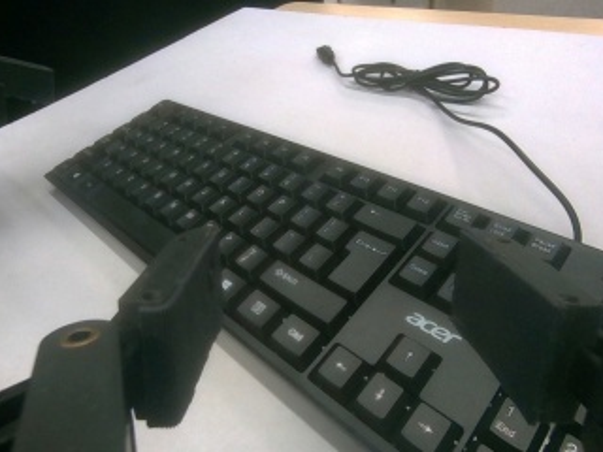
Please estimate how far the arrow keys at (379,398) lies from the spot at pixel (545,238).
a. 5.3 centimeters
b. 10.7 centimeters
b.
Please estimate how far the spot at pixel (494,64) lies from the spot at pixel (458,228).
a. 76.3 centimeters
b. 42.3 centimeters
c. 23.4 centimeters
c.
Please estimate how far the spot at pixel (91,142) lies from the spot at pixel (285,189).
a. 76.8 centimeters
b. 14.1 centimeters
c. 43.7 centimeters
d. 24.9 centimeters
d.
Please estimate how far the spot at pixel (181,108) lies from the spot at pixel (164,191).
a. 8.5 centimeters
b. 12.0 centimeters
b.
